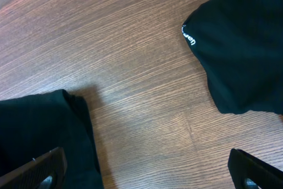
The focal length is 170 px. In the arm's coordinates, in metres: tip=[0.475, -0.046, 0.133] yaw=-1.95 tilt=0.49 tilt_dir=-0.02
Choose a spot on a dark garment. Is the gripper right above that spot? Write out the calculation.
Dark garment: pixel (252, 52)
Where the gripper would land: (170, 122)
Gap right in the image ≈ 0.095 m
Gap up in the image ≈ 0.086 m
Image right, in the arm's axes = (cos(yaw), sin(yaw)) = (cos(-1.95), sin(-1.95)) = (-0.370, -0.929)
Image up, in the arm's axes = (-sin(yaw), cos(yaw)) = (0.929, -0.370)
Move = gap right · image right + gap up · image up = 0.095 · (-0.370, -0.929) + 0.086 · (0.929, -0.370) = (0.045, -0.120) m
Goal = tip + move = (0.475, -0.046) + (0.045, -0.120) = (0.520, -0.166) m
Length of the move = √(0.045² + (-0.120)²) = 0.128 m
Lined up (within 0.02 m)? 0.128 ≥ 0.02, so no
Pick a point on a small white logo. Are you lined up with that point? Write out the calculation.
Small white logo: pixel (188, 37)
Where the gripper would land: (170, 122)
Gap right in the image ≈ 0.023 m
Gap up in the image ≈ 0.109 m
Image right, in the arm's axes = (cos(yaw), sin(yaw)) = (cos(-1.95), sin(-1.95)) = (-0.370, -0.929)
Image up, in the arm's axes = (-sin(yaw), cos(yaw)) = (0.929, -0.370)
Move = gap right · image right + gap up · image up = 0.023 · (-0.370, -0.929) + 0.109 · (0.929, -0.370) = (0.093, -0.062) m
Goal = tip + move = (0.475, -0.046) + (0.093, -0.062) = (0.568, -0.108) m
Length of the move = √(0.093² + (-0.062)²) = 0.112 m
Lined up (within 0.02 m)? 0.112 ≥ 0.02, so no
